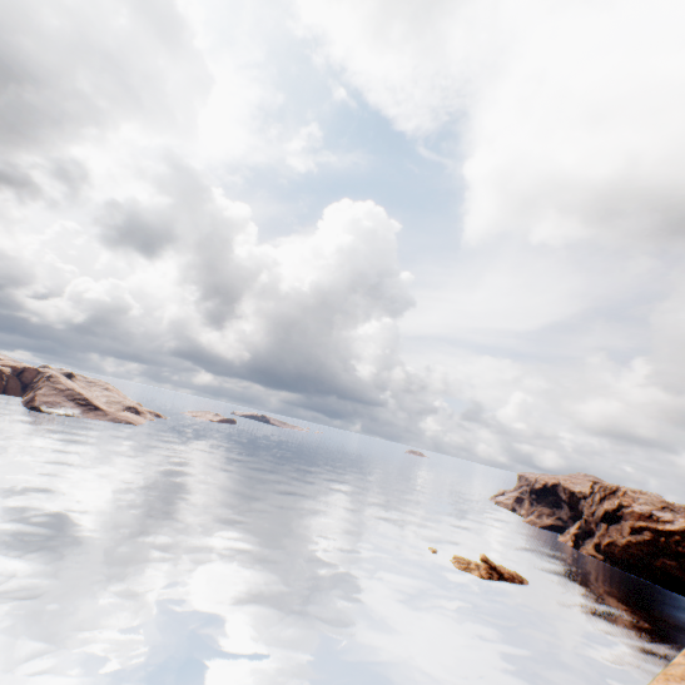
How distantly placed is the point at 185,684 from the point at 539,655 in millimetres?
31722

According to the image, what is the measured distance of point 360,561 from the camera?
50.9 m

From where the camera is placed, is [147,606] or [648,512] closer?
[147,606]

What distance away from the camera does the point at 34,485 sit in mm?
48982

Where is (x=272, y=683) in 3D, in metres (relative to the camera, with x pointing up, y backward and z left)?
(-21.26, -25.57, 4.51)

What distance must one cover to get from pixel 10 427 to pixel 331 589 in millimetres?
74781

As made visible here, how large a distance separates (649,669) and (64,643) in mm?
51004

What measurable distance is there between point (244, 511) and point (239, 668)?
35.0 metres

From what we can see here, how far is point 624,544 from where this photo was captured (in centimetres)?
8054

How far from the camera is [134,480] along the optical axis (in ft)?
203

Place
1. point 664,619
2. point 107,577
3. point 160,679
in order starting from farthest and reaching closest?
1. point 664,619
2. point 107,577
3. point 160,679

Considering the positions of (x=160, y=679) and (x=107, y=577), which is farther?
(x=107, y=577)

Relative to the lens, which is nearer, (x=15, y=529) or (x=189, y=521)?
(x=15, y=529)

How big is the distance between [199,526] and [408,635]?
88.0ft

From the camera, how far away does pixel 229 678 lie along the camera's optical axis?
25.0m

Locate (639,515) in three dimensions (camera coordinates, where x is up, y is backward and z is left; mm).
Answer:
(-32467, -79433, -55157)

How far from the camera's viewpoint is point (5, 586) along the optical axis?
91.7 feet

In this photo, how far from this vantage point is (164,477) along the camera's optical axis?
6762cm

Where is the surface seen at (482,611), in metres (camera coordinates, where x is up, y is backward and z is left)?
(-28.98, -45.02, -14.81)

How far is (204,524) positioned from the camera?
5027 cm

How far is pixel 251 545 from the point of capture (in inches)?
1860

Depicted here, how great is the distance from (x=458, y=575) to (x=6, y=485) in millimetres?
57803

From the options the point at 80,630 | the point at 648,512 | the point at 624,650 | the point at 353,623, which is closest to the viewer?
the point at 80,630
